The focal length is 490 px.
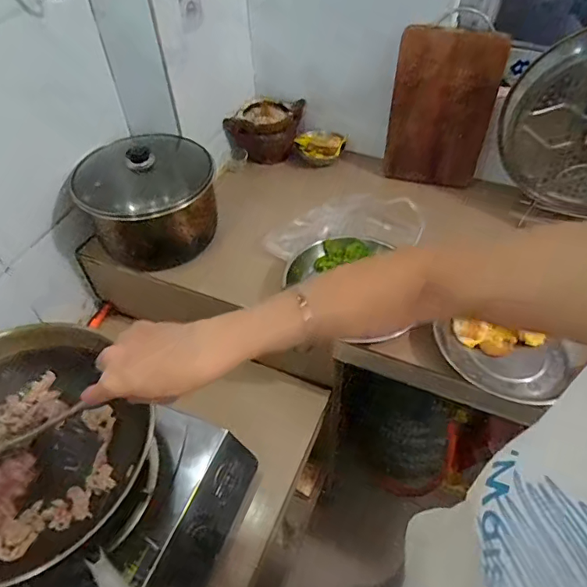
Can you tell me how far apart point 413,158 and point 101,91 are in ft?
1.99

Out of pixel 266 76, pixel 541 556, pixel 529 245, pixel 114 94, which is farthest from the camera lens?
pixel 266 76

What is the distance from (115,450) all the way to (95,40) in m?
0.62

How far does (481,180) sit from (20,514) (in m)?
0.96

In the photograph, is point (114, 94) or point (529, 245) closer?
point (114, 94)

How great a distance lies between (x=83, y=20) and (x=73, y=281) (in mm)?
443

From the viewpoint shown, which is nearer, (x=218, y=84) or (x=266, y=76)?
(x=218, y=84)

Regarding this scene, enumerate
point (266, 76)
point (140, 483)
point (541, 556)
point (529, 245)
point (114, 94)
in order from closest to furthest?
point (541, 556) → point (140, 483) → point (114, 94) → point (529, 245) → point (266, 76)

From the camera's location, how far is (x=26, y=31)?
0.68m

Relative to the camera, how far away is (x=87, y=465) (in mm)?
632

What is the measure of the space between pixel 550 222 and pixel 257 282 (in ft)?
1.85

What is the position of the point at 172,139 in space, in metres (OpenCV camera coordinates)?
(-0.216, -0.274, 0.869)

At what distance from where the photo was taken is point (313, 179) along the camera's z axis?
1049mm

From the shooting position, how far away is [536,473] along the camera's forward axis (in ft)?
0.74

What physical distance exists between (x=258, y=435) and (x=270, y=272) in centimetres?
28.9

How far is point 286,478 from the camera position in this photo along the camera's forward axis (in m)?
0.85

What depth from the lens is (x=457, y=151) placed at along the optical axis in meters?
0.99

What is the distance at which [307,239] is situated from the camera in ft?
2.82

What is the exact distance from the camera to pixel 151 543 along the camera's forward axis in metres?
0.61

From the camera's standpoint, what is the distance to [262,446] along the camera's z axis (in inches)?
33.75

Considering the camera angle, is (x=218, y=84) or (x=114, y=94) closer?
(x=114, y=94)

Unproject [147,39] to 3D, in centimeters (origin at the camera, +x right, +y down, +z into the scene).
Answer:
(-22.8, -39.5, 76.0)

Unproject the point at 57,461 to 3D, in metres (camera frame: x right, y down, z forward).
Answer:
(-0.308, 0.219, 0.637)
